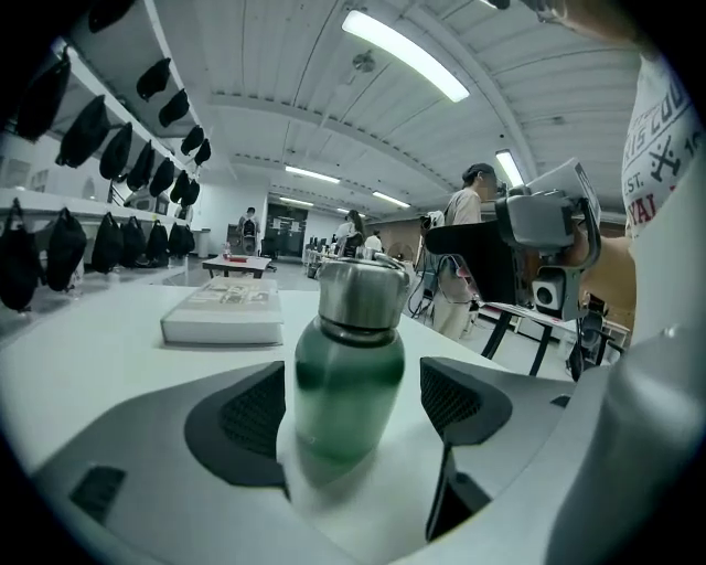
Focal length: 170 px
Between the spot at pixel <419, 428> and the green bottle located at <348, 381>, the nearer to the camera turns out to be the green bottle located at <348, 381>.
Looking through the camera, the spot at pixel <255, 202> is about 4.11 meters away.
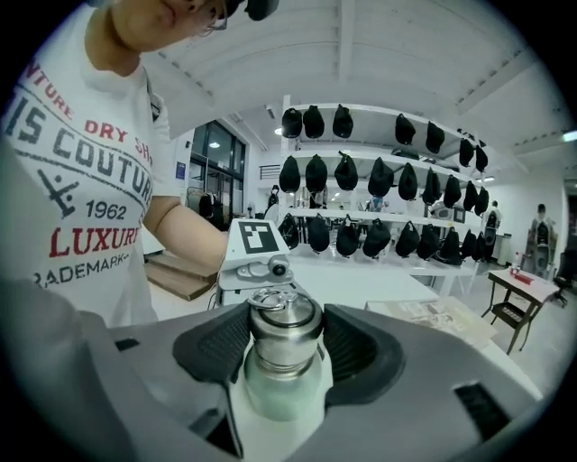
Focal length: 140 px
Between the steel lid located at <284, 322> and the spot at pixel <304, 285>, the nearer to the camera turns out to be the steel lid located at <284, 322>.
Looking through the camera, the spot at pixel <333, 143> is about 1.31 meters away.
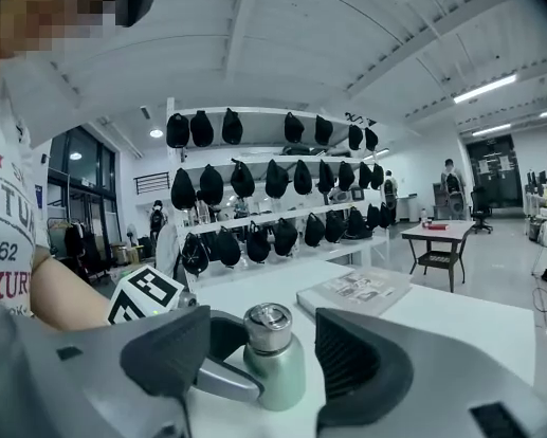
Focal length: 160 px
Between the spot at pixel <317, 170> and the spot at pixel <169, 309>, the nearer to the camera turns out to be the spot at pixel <169, 309>.
Looking through the camera, the lid located at <269, 327> is about 0.13 meters away.
